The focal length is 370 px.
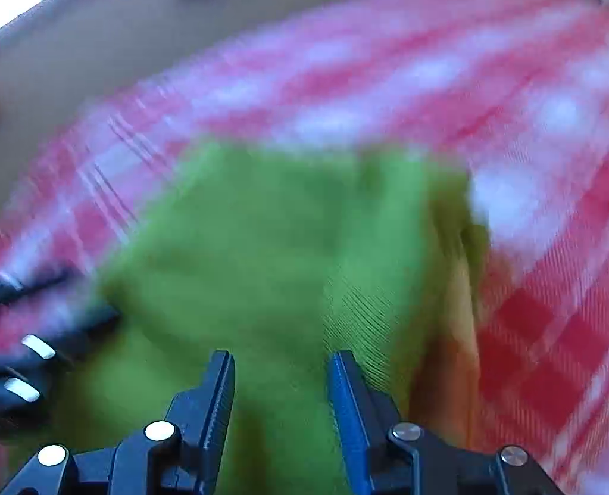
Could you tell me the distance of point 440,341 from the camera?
0.339ft

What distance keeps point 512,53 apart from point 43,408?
1.739 ft

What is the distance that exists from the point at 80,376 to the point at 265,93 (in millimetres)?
342

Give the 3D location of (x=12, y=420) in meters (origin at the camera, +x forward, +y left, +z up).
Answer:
(0.091, 0.107, -0.063)

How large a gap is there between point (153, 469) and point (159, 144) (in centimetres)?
35.9

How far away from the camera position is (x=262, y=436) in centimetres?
10.6

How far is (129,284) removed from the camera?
152 millimetres

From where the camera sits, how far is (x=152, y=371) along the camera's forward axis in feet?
0.403

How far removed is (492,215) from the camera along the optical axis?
0.646ft

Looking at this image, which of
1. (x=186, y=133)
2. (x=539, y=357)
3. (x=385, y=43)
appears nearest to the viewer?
(x=539, y=357)

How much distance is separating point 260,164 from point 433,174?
0.315 feet

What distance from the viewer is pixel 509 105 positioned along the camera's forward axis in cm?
27.2

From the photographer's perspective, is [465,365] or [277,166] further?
[277,166]

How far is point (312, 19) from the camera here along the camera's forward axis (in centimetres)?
61.8

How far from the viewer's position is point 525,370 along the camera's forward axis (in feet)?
0.437

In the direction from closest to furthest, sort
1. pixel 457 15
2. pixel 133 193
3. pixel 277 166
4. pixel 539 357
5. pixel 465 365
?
1. pixel 465 365
2. pixel 539 357
3. pixel 277 166
4. pixel 133 193
5. pixel 457 15

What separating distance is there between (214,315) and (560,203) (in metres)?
0.213

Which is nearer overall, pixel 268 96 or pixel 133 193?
pixel 133 193

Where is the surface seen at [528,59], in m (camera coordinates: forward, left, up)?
(0.334, -0.270, 0.226)

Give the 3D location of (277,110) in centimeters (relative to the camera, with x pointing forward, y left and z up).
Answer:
(34.5, 2.5, 13.6)

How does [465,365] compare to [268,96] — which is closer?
[465,365]

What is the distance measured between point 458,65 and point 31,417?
457 mm

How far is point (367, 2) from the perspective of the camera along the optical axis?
674 mm
